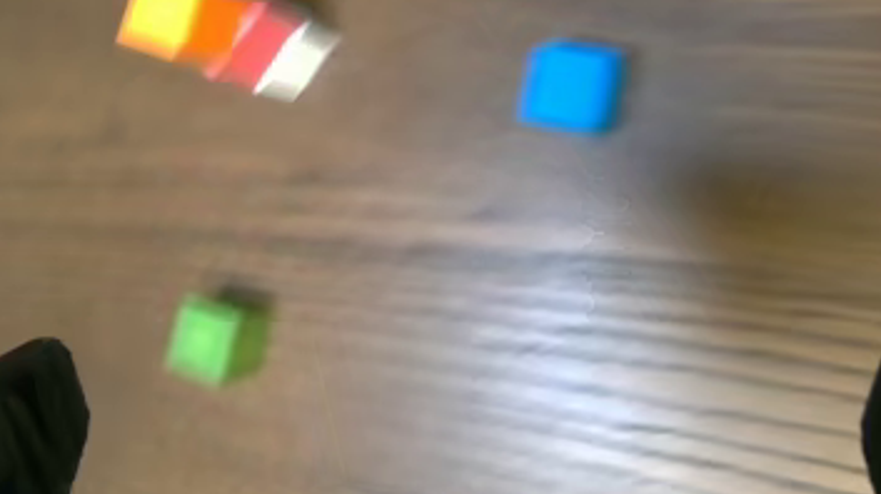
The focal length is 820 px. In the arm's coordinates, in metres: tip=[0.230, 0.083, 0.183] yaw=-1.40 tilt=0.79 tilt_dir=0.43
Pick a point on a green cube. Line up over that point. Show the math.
Green cube: at (218, 328)
Spot straight below the gripper: (657, 308)
Offset right in the picture ≈ -0.168 m
Offset up in the picture ≈ -0.012 m
Picture right, in the arm's axes = (cos(yaw), sin(yaw)) = (cos(-1.40), sin(-1.40)) = (0.170, -0.985)
Picture up, in the arm's axes = (-sin(yaw), cos(yaw)) = (0.985, 0.170)
Move = offset right × picture right + offset up × picture up = -0.168 × (0.170, -0.985) + (-0.012) × (0.985, 0.170) = (-0.040, 0.163) m
Goal = tip + move = (0.230, 0.083) + (-0.040, 0.163) = (0.190, 0.246) m
Distance to move = √((-0.040)² + 0.163²) = 0.168 m
Lined up already (within 0.02 m)? 0.168 ≥ 0.02, so no
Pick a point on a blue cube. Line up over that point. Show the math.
Blue cube: at (575, 68)
Spot straight below the gripper: (657, 308)
Offset right in the picture ≈ -0.025 m
Offset up in the picture ≈ 0.083 m
Picture right, in the arm's axes = (cos(yaw), sin(yaw)) = (cos(-1.40), sin(-1.40)) = (0.170, -0.985)
Picture up, in the arm's axes = (-sin(yaw), cos(yaw)) = (0.985, 0.170)
Move = offset right × picture right + offset up × picture up = -0.025 × (0.170, -0.985) + 0.083 × (0.985, 0.170) = (0.078, 0.039) m
Goal = tip + move = (0.230, 0.083) + (0.078, 0.039) = (0.308, 0.122) m
Distance to move = √(0.078² + 0.039²) = 0.087 m
Lined up already (within 0.02 m)? 0.087 ≥ 0.02, so no
